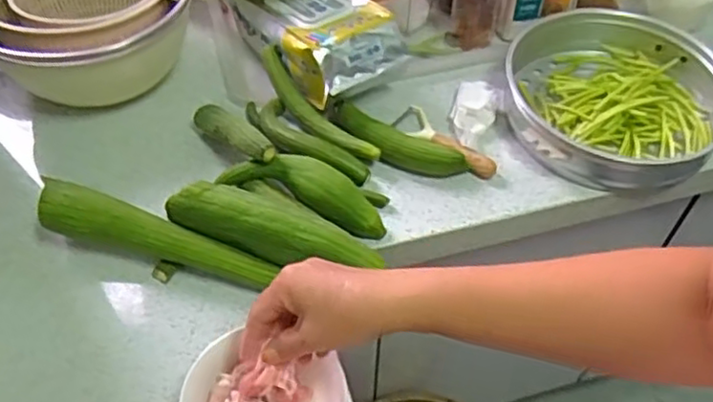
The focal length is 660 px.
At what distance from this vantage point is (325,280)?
456 millimetres

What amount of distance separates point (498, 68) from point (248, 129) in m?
0.356

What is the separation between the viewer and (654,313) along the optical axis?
15.40 inches

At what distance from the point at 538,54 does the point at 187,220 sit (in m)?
0.511

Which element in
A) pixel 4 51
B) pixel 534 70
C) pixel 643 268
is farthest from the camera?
pixel 534 70

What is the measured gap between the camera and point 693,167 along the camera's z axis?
69.9 centimetres

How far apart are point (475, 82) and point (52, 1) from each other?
0.518 meters

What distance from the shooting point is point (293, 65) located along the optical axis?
0.769 meters

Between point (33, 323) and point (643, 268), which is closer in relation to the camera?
point (643, 268)

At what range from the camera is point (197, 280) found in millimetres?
649

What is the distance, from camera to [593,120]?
76.8cm

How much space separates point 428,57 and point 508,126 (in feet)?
0.463

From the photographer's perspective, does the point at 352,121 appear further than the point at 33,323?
Yes

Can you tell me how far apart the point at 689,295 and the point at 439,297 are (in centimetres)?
14.6

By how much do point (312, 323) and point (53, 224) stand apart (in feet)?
1.050

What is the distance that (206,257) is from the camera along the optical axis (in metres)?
0.628

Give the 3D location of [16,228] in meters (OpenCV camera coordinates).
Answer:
(-0.353, 0.028, 0.689)

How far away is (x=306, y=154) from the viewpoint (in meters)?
0.722

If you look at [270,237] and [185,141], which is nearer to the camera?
[270,237]

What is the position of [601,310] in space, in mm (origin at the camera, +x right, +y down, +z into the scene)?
(149, 67, 403)

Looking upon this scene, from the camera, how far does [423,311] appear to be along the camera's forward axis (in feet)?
1.405

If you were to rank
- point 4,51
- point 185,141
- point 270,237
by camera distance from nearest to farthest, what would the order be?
1. point 270,237
2. point 4,51
3. point 185,141

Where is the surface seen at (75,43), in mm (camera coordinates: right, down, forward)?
(-302, -169, 712)
